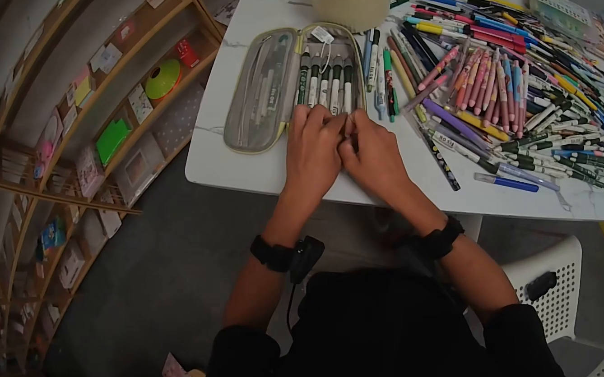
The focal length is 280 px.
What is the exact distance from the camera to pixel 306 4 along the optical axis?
0.475m

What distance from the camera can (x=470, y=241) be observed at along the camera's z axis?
291mm

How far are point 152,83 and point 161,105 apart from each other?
116 mm

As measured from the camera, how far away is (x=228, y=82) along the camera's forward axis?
0.459 metres

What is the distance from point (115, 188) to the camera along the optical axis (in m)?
1.197

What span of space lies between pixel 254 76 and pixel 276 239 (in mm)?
263

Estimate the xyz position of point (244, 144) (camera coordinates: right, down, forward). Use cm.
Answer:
(-9.0, -6.8, 42.4)

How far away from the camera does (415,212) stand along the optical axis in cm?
31.5

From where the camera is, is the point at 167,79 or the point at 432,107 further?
the point at 167,79

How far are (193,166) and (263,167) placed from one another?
12.9 cm

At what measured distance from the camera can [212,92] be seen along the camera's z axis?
0.463 m

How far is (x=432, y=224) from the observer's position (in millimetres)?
308

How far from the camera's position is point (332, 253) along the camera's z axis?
0.516m

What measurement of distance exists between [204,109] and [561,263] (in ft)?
3.309

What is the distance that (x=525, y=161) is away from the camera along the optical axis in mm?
338

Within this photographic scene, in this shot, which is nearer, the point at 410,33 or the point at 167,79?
the point at 410,33

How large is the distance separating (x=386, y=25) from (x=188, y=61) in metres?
0.762

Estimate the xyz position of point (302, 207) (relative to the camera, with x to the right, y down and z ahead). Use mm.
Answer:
(0, 23, 345)

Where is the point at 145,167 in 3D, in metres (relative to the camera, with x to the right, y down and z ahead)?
(-0.767, -0.091, 1.198)

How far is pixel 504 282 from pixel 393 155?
227 millimetres
